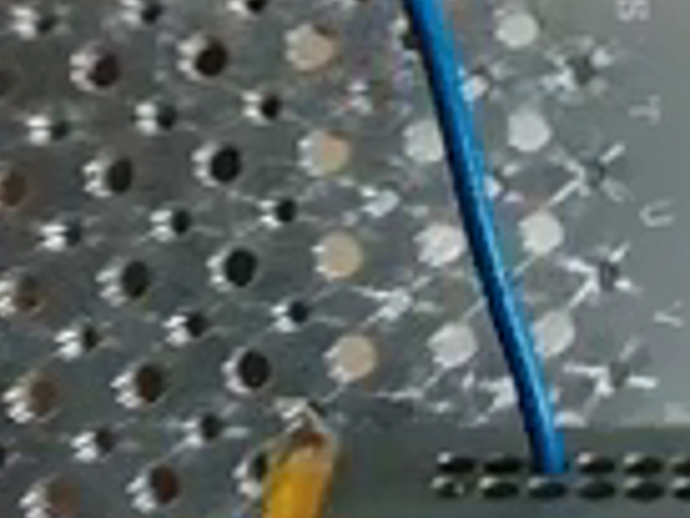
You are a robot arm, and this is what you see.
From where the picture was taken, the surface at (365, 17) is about 0.308 meters away.
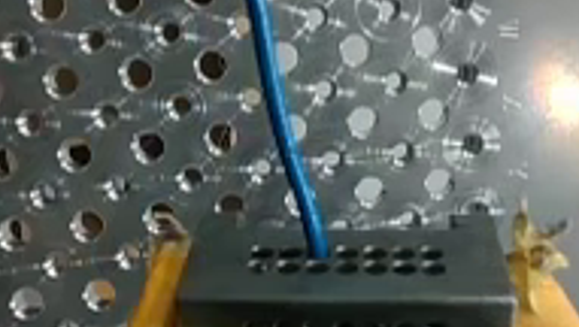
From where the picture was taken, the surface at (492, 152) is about 0.272 meters away.
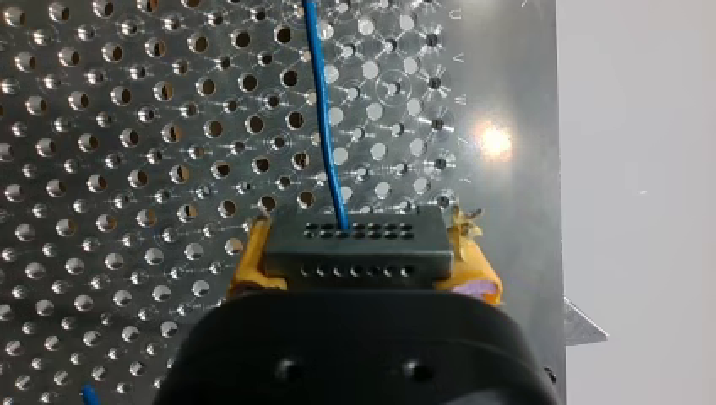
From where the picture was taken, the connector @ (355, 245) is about 0.118 meters away.
